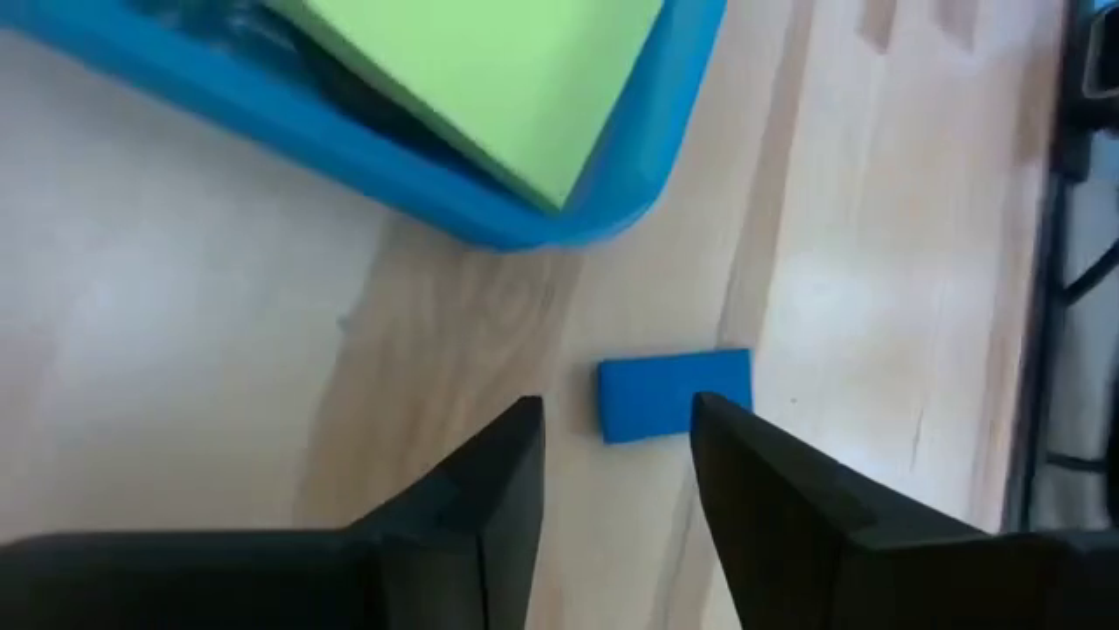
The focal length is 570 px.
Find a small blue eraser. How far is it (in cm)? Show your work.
Location: (674, 394)
Endpoints: (672, 356), (679, 433)
Apparent size = √((679 − 672)² + (433 − 356)²) = 77 px
Real size ≈ 1.9 cm
Distance from the camera = focal length × real size / apparent size = 570 × 1.9 / 77 = 14.1 cm
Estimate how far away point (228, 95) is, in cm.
8.0
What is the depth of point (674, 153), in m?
0.119
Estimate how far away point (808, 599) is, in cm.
6.6
